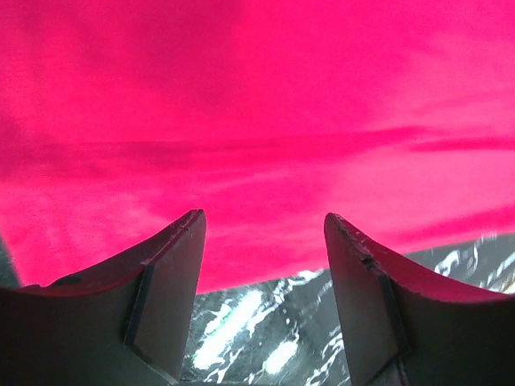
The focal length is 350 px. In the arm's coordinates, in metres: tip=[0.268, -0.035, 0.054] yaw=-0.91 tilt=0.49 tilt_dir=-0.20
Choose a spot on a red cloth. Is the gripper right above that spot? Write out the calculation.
Red cloth: at (269, 94)
Where the gripper would land: (234, 171)
Offset right in the image: about 0.018 m
Offset up in the image: about 0.041 m
Image right, in the arm's axes = (cos(yaw), sin(yaw)) = (cos(-0.91), sin(-0.91)) = (0.614, -0.790)
Image up, in the arm's axes = (-sin(yaw), cos(yaw)) = (0.790, 0.614)
Move = offset right * image right + offset up * image up = 0.018 * (0.614, -0.790) + 0.041 * (0.790, 0.614) = (0.043, 0.011) m
Goal = tip + move = (0.268, -0.035) + (0.043, 0.011) = (0.311, -0.024) m
Length of the move = sqrt(0.043^2 + 0.011^2) = 0.044 m
Lined up (within 0.02 m)? 0.044 >= 0.02, so no
